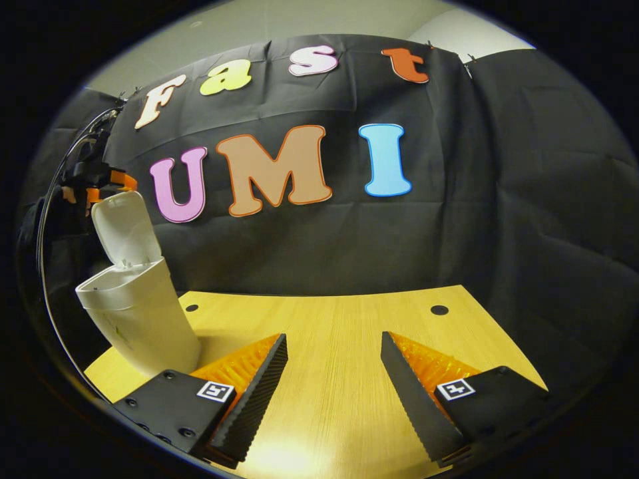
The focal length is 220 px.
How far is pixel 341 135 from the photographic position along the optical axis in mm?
649

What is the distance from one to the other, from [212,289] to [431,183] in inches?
37.32

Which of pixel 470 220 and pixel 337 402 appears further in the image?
pixel 470 220

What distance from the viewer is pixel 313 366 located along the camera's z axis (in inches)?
15.73

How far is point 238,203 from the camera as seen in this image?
2.364ft

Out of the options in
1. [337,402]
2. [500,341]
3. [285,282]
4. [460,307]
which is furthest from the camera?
[285,282]

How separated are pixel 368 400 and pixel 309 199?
0.642m

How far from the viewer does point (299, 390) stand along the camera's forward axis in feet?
1.080

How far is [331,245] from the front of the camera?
28.69 inches

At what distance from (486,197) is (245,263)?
0.945 m

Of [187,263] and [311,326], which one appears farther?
[187,263]

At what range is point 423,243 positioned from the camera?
2.286 ft

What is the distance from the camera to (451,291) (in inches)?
25.97

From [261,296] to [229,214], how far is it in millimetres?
358

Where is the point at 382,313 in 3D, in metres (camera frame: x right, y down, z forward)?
(0.185, 0.243, 0.590)

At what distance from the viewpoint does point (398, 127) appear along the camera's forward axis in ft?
2.050

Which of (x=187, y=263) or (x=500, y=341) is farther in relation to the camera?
(x=187, y=263)

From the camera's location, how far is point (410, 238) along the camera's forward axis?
2.292 feet

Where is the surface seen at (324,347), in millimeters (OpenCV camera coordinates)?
(10, 291, 466)

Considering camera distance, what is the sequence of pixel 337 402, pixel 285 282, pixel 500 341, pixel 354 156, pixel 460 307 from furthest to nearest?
pixel 285 282 → pixel 354 156 → pixel 460 307 → pixel 500 341 → pixel 337 402

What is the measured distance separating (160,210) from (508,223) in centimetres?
137.1

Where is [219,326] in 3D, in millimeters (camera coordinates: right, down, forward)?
(-310, 292, 567)

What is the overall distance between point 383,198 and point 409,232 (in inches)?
6.14
